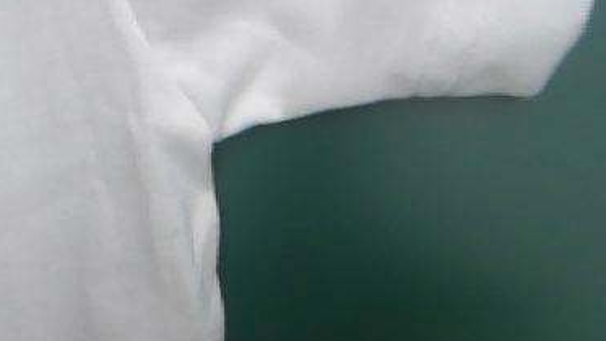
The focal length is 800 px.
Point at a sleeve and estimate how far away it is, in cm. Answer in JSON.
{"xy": [280, 12], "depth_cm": 14.8}
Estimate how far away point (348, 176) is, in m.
0.152
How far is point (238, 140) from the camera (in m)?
0.153
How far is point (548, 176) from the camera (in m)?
0.148
